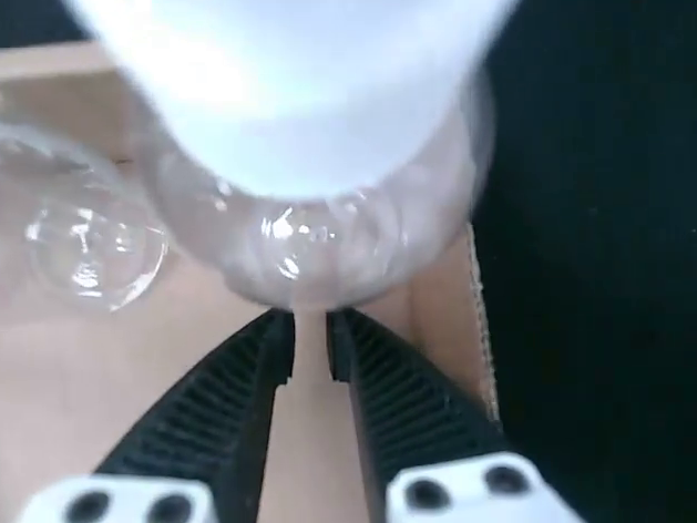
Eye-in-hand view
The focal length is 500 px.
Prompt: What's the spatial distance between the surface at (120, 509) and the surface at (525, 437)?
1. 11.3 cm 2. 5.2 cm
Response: 1

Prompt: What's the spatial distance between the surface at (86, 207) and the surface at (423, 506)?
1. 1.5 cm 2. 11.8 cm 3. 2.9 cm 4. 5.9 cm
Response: 2

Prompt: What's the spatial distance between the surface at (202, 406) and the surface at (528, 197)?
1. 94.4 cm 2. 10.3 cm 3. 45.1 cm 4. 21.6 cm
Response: 2

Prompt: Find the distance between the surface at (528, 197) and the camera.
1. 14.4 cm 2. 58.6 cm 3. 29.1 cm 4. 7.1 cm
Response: 1

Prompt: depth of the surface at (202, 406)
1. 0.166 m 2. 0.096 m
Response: 2

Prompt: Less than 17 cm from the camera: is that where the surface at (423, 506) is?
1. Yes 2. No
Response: 1

